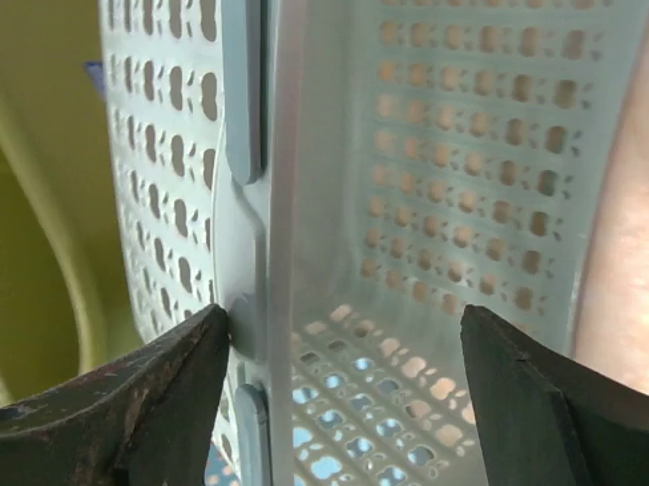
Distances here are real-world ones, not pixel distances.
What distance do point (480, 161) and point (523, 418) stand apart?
0.213 m

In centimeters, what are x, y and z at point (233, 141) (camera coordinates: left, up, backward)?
(1.9, 2.1, -11.2)

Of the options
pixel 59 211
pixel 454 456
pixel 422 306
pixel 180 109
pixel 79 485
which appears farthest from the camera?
pixel 422 306

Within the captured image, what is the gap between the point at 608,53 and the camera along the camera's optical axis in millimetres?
227

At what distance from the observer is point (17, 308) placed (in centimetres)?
51.6

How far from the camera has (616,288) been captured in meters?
0.254

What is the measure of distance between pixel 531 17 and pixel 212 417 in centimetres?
23.3

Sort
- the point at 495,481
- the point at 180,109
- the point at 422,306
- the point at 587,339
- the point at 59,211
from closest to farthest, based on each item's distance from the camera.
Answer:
the point at 495,481 < the point at 180,109 < the point at 587,339 < the point at 59,211 < the point at 422,306

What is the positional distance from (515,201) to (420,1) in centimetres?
12.2

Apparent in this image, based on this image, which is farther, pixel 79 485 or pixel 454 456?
pixel 454 456

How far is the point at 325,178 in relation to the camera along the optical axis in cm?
34.1

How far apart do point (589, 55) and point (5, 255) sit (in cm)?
54.5

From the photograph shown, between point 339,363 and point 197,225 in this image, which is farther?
point 339,363

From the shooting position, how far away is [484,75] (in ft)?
0.890

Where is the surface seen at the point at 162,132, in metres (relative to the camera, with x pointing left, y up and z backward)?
(0.055, 0.038, -0.182)

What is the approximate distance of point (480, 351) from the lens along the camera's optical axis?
126 mm

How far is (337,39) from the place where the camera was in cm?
31.2

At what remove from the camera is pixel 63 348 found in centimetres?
51.7

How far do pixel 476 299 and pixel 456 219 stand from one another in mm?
49

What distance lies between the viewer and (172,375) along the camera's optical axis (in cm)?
10.2

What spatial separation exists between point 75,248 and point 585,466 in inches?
11.39

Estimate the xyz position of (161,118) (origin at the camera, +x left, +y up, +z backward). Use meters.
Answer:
(0.055, 0.042, -0.181)
